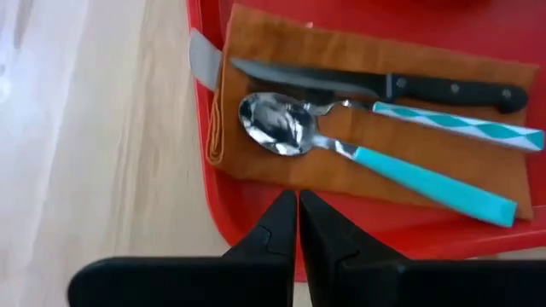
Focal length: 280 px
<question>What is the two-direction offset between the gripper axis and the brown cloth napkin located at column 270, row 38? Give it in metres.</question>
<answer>left 0.014 metres; up 0.067 metres</answer>
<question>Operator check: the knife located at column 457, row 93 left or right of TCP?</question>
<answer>right</answer>
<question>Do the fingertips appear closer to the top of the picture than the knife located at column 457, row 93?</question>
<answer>no</answer>
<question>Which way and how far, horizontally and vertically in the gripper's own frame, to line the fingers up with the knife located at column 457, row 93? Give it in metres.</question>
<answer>right 0.122 metres; up 0.031 metres</answer>
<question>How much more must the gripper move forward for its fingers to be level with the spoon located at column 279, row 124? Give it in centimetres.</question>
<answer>9.2 centimetres</answer>
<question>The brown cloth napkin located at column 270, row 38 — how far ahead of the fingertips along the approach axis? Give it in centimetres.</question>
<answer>12.4 centimetres</answer>
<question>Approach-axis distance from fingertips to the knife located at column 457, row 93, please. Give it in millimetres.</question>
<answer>106 millimetres</answer>
